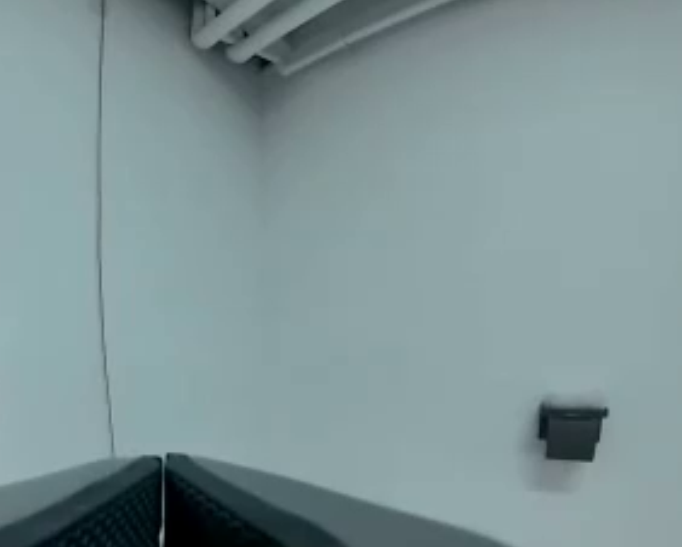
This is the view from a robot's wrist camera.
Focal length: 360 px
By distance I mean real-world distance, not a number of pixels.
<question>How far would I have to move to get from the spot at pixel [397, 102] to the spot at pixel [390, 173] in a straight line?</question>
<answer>about 0.30m</answer>
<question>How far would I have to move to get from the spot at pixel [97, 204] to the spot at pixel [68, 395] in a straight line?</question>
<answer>about 0.60m</answer>
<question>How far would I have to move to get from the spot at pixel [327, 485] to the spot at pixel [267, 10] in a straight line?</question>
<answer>about 2.07m</answer>
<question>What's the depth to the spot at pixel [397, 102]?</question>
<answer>about 1.49m</answer>
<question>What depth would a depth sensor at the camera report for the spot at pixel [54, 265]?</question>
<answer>about 0.79m</answer>
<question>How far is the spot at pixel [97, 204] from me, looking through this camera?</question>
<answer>about 0.94m</answer>
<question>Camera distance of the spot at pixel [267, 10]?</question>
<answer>about 1.55m</answer>
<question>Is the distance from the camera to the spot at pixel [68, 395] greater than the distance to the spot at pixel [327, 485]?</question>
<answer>no</answer>
